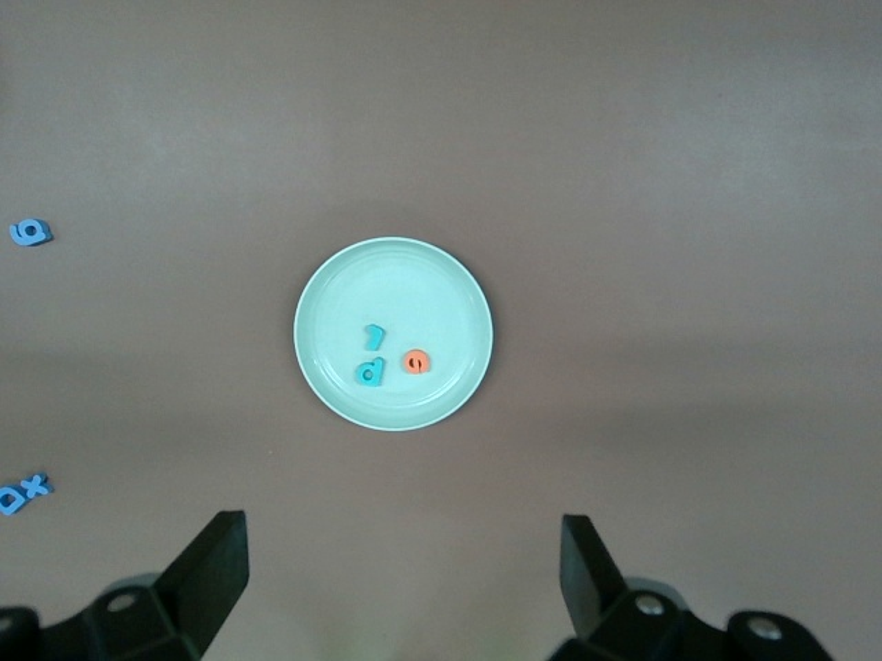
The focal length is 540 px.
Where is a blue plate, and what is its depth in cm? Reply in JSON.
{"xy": [400, 285], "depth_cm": 54.2}
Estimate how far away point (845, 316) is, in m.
0.55
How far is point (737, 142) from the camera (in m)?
0.52
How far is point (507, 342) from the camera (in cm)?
56.0
